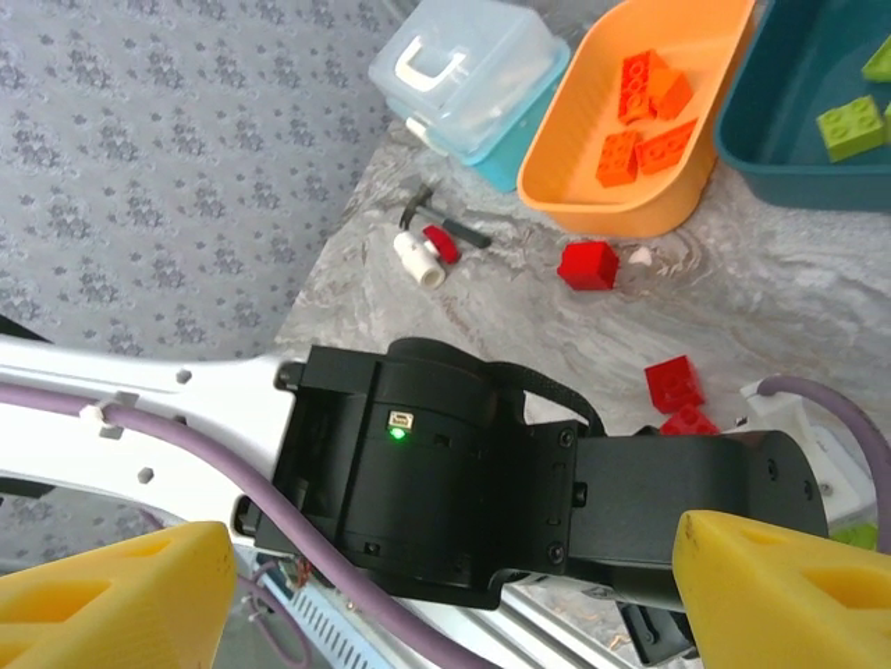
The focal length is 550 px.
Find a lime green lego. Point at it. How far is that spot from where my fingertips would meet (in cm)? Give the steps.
Where the fingertips would meet: pixel (453, 541), depth: about 9.3 cm
Lime green lego: pixel (852, 128), depth: about 37.8 cm
Forward = object depth - fingertip depth = 37.8 - 9.3 = 28.5 cm
Right of the fingertips: about 28.4 cm
Down from the fingertips: about -18.0 cm
Straight-line distance = sqrt(forward^2 + right^2 + down^2) = sqrt(28.5^2 + 28.4^2 + (-18.0)^2) = 44.1 cm
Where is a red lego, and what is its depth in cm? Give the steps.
Position in the image: (589, 265)
Edges: (560, 265), (617, 265)
Span in pixels = 617 - 560 = 57 px
Actual span: about 4.9 cm
Depth = focal length * actual span / span in pixels = 550 * 4.9 / 57 = 47.3 cm
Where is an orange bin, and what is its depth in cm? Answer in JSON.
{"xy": [700, 35], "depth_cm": 51.5}
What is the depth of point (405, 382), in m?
0.174
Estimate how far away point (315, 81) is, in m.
0.847
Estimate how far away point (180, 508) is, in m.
0.168
